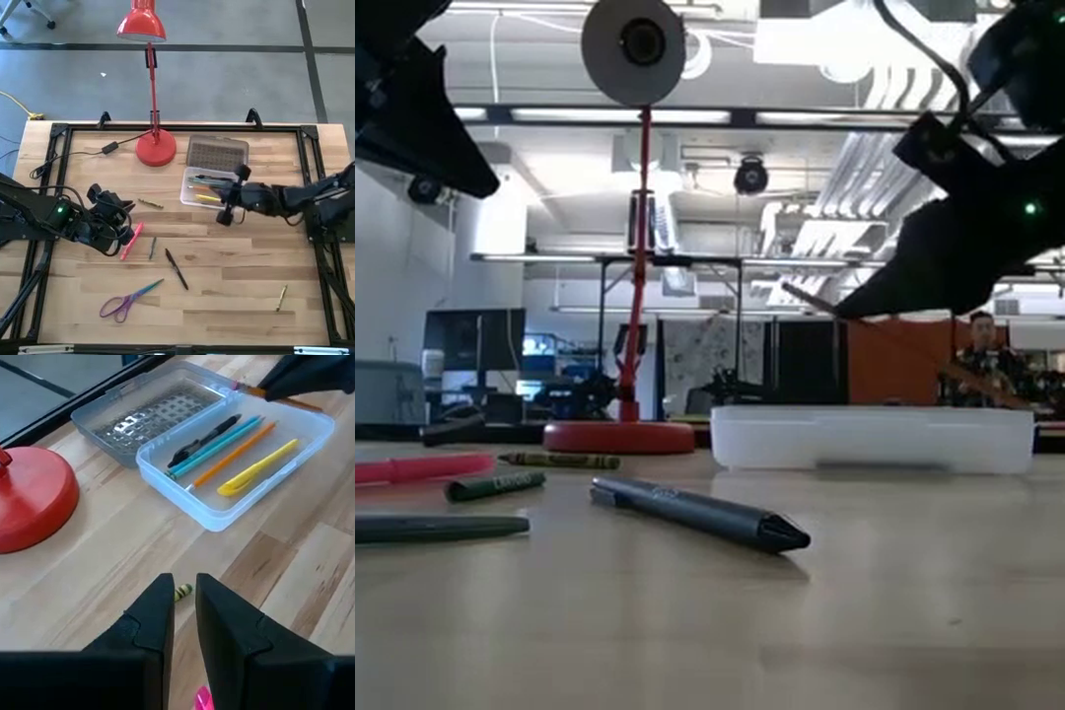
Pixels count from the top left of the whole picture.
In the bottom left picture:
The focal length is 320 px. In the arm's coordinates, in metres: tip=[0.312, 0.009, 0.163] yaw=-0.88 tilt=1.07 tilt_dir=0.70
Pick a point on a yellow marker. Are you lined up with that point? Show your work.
Yellow marker: at (261, 467)
Where the gripper would land if lowered straight down: (177, 708)
Error right in the image ≈ 0.106 m
Error up in the image ≈ 0.251 m
Image right, in the arm's axes = (cos(yaw), sin(yaw)) = (cos(-0.88), sin(-0.88)) = (0.637, -0.771)
Image up, in the arm's axes = (-sin(yaw), cos(yaw)) = (0.771, 0.637)
Move = error right × image right + error up × image up = 0.106 × (0.637, -0.771) + 0.251 × (0.771, 0.637) = (0.261, 0.078) m
Target = tip + move = (0.312, 0.009) + (0.261, 0.078) = (0.573, 0.087) m
Length of the move = √(0.261² + 0.078²) = 0.272 m
Lined up (within 0.02 m)? 0.272 ≥ 0.02, so no
